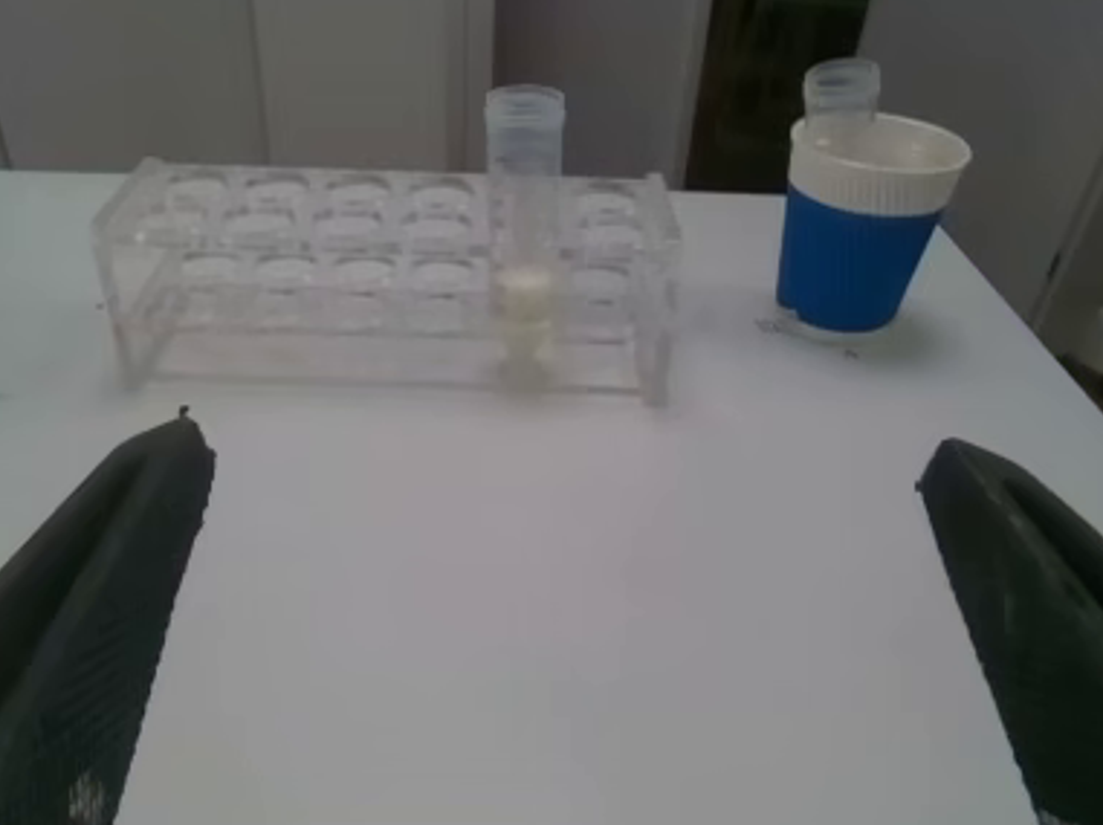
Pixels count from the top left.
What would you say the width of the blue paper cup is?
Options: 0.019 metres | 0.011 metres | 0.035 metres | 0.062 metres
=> 0.062 metres
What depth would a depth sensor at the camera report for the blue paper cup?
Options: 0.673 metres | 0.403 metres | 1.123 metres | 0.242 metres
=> 0.403 metres
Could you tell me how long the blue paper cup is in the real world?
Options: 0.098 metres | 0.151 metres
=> 0.098 metres
